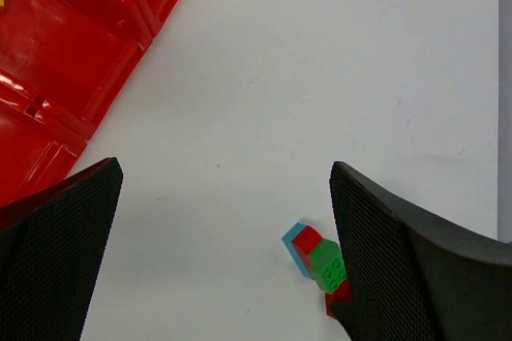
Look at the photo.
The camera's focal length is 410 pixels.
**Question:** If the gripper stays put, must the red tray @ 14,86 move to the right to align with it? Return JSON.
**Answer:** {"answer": true}

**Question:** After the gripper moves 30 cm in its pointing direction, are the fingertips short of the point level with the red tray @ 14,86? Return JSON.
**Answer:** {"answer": false}

